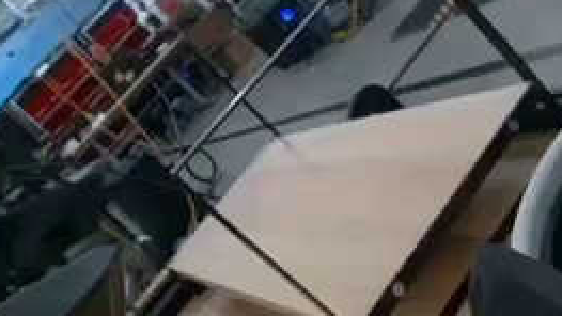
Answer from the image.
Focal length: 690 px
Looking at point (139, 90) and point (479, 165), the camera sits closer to point (479, 165).
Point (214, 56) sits 4.2 m from the camera.
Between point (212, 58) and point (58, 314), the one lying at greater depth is point (212, 58).
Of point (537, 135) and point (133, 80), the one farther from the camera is point (133, 80).
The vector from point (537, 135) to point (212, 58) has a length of 3.8 m.
